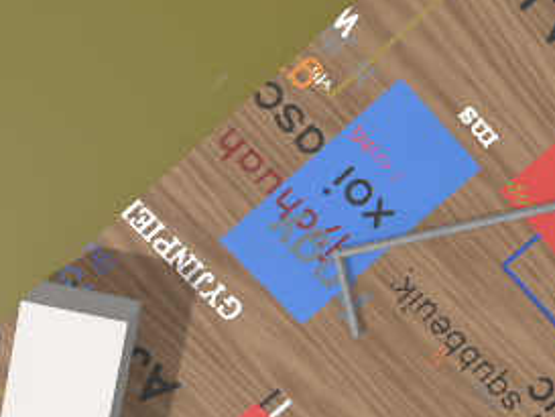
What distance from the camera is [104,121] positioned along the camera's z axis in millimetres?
319

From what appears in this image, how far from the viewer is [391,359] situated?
328 mm

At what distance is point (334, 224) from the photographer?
1.047 feet

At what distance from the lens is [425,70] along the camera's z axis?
30.5 cm

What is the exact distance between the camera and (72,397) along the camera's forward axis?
31.9 cm

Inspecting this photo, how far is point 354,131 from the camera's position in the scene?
31.1 centimetres

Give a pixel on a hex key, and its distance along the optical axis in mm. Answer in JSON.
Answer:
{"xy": [427, 234], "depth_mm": 314}
